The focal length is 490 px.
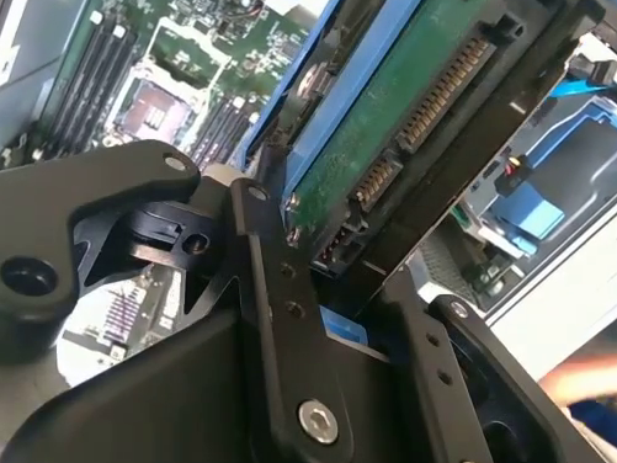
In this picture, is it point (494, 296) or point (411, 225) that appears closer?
point (411, 225)

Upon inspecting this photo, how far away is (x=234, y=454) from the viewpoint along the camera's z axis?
6.5cm

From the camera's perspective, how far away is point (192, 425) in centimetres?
6.5

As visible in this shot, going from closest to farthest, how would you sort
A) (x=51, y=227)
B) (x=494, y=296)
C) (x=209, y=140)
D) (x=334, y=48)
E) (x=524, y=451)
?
(x=51, y=227) → (x=524, y=451) → (x=334, y=48) → (x=494, y=296) → (x=209, y=140)

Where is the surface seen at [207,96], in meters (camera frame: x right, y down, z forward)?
(-0.096, -0.128, 0.454)

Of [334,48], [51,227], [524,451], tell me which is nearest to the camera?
[51,227]

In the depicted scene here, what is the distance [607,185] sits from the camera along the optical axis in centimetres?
36.2

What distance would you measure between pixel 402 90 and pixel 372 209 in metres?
0.027

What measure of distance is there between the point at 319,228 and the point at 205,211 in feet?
0.087

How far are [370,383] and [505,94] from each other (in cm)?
6.0

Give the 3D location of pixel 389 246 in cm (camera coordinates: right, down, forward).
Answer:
(1.8, 0.3, 11.0)

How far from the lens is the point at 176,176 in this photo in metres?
0.104

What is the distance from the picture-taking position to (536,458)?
0.092 metres

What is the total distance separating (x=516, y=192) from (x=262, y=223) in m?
0.330

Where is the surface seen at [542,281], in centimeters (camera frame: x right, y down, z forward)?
(18.3, 3.9, 39.0)

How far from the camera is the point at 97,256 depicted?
0.328 feet

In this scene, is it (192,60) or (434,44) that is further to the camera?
(192,60)

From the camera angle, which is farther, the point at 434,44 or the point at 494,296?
the point at 494,296

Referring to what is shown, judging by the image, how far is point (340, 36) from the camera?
0.154m

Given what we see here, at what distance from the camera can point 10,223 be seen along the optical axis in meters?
0.071

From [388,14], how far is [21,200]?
3.72 inches

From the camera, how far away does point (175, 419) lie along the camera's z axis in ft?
0.213

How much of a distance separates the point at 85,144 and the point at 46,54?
0.109 meters
